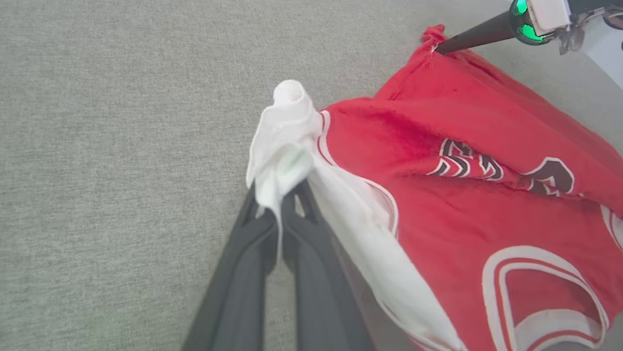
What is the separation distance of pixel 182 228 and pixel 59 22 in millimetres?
191

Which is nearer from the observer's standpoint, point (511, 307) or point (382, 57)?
point (511, 307)

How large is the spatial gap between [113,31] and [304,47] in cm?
15.5

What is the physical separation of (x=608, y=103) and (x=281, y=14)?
0.447m

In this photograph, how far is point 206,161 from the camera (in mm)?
204

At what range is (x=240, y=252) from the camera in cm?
6.9

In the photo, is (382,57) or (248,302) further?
(382,57)

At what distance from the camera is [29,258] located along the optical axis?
0.150 meters

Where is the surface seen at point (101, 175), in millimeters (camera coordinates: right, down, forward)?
(-119, 0, 179)

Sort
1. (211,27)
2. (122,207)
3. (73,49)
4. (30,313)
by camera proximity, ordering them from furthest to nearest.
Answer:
(211,27) → (73,49) → (122,207) → (30,313)

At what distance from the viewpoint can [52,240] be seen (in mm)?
157

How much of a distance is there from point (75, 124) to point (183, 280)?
0.116 metres

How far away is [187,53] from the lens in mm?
243

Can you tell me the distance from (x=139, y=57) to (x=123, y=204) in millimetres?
116

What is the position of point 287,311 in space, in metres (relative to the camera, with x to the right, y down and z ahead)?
(-0.013, 0.073, 0.183)

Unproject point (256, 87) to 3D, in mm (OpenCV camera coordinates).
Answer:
(-42, -68, 245)

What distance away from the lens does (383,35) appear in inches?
13.41

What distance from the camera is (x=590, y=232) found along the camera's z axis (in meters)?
0.275

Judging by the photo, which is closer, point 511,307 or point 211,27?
point 511,307

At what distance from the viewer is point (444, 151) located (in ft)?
0.819

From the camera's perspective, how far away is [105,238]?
0.544ft

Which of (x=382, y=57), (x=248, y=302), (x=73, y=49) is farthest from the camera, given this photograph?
(x=382, y=57)

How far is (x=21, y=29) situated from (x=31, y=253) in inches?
6.69
